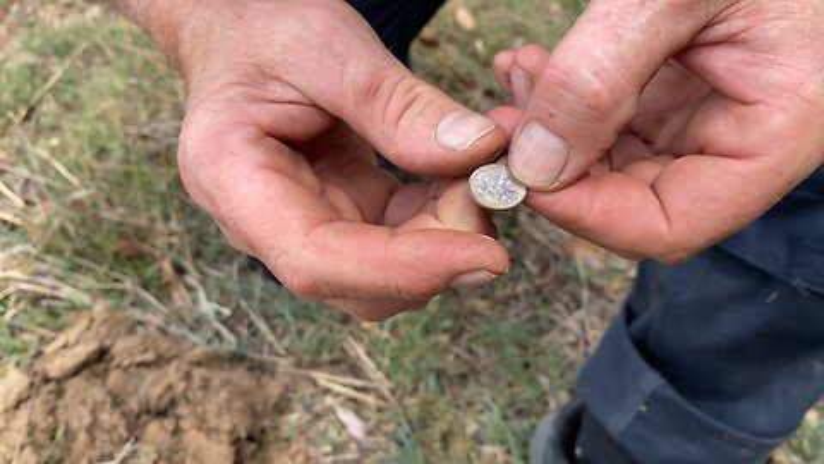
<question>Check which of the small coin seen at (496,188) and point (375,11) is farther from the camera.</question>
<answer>point (375,11)</answer>
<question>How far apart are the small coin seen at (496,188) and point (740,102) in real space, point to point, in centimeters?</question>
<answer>7 cm</answer>
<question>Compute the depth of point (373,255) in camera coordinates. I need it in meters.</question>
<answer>0.33 m</answer>
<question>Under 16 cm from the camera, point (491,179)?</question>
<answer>nope</answer>
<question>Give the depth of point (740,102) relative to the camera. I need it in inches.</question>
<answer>14 in</answer>
